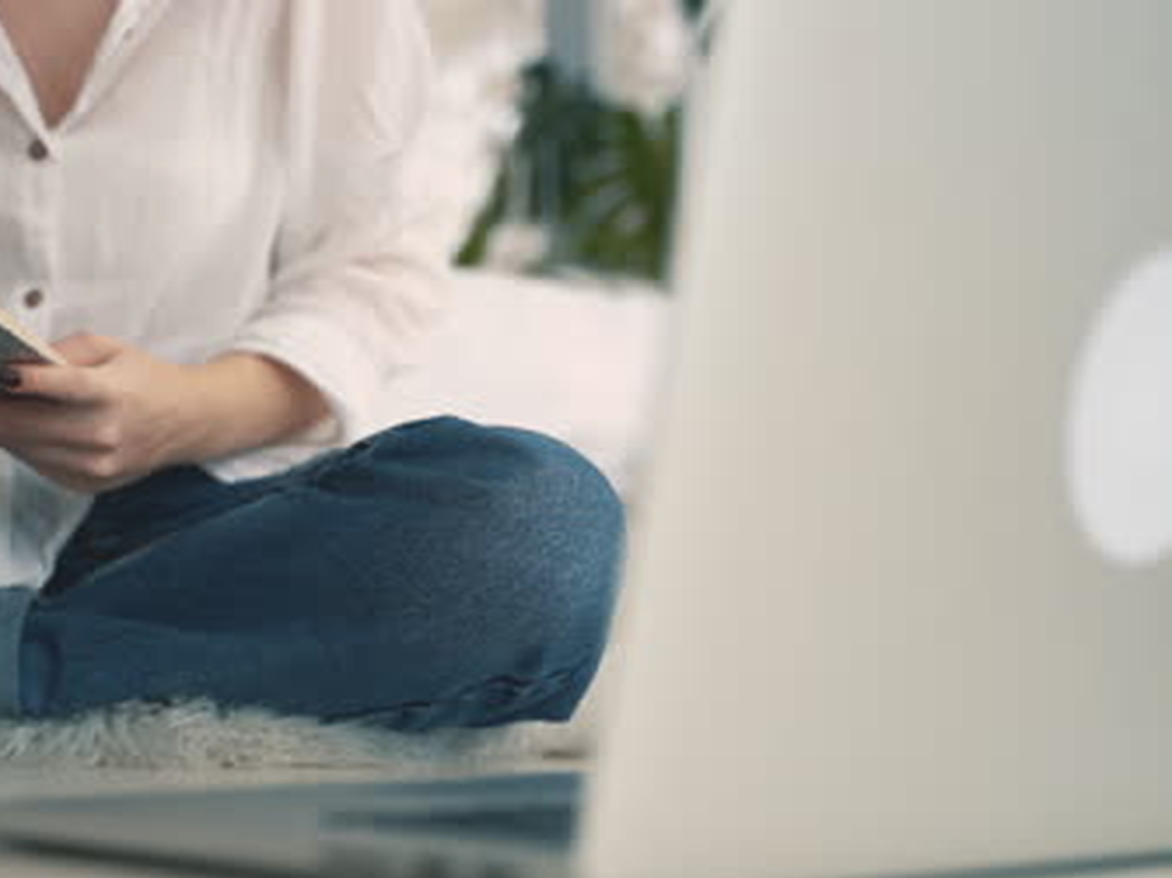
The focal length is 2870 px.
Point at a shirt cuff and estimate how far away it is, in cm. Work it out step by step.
Pixel: (320, 372)
Endpoints: (271, 320), (369, 428)
Apparent size = sqrt((369 - 271)**2 + (428 - 320)**2) = 146 px
Actual size ~ 11.4 cm
Distance = focal length * actual size / apparent size = 2870 * 11.4 / 146 = 224.1 cm
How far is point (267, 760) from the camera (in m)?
2.024
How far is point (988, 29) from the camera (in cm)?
129.8
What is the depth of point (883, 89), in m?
1.272
